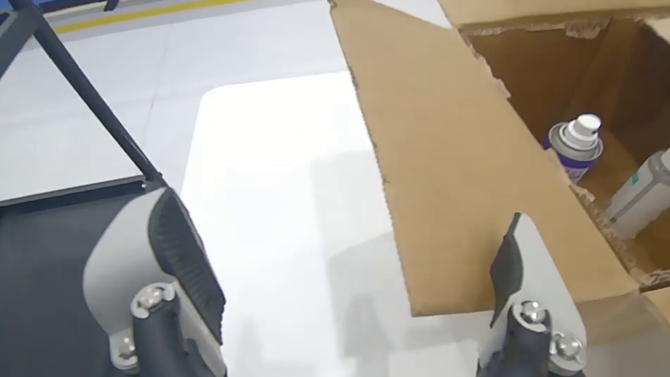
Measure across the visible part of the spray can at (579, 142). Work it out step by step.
Real size: about 4.1 cm
Edge pixels: (565, 122), (595, 163)
Size in pixels = sqrt((595 - 565)^2 + (163 - 122)^2) = 51 px
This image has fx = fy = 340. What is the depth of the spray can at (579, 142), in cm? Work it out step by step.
Depth = focal length * real size / size in pixels = 340 * 4.1 / 51 = 27.3 cm
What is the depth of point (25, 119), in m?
1.419
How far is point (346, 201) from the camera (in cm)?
37.7
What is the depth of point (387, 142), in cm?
15.3
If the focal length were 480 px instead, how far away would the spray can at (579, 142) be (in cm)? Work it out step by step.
Depth = focal length * real size / size in pixels = 480 * 4.1 / 51 = 38.6 cm
